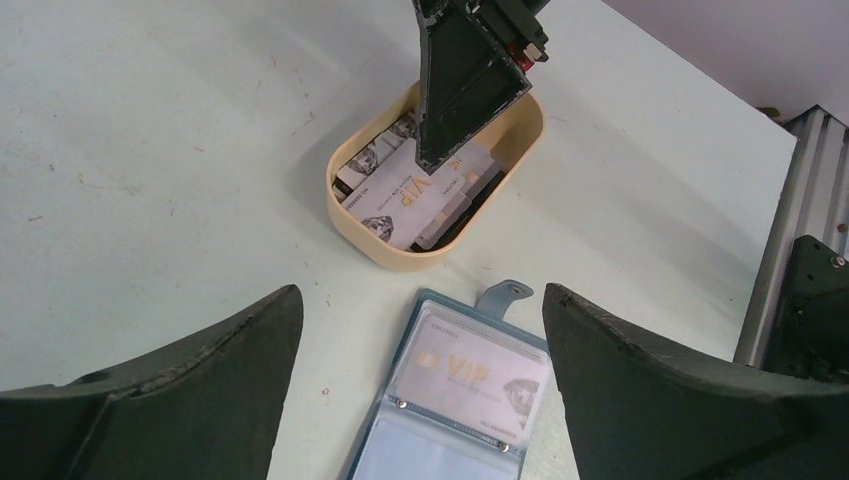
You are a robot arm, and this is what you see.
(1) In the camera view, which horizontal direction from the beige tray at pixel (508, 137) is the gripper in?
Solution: left
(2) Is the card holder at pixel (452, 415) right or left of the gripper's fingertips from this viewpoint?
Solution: right
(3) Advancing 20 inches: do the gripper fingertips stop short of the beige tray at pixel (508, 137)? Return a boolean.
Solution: false
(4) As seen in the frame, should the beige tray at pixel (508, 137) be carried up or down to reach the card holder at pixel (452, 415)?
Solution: down
